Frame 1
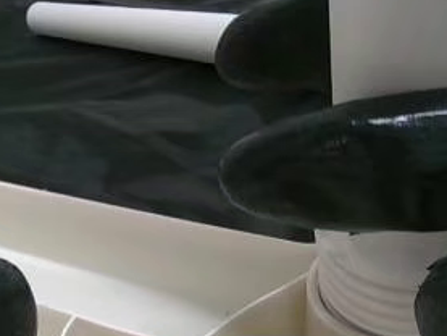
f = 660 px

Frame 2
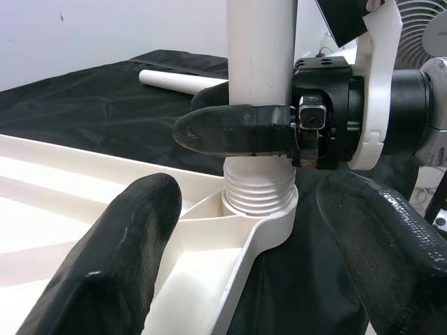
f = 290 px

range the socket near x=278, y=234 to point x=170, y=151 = 15.7cm
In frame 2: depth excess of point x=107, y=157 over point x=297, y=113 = 10.2cm
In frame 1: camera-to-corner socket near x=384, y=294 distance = 15.3cm
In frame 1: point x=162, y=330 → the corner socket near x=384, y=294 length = 7.4cm
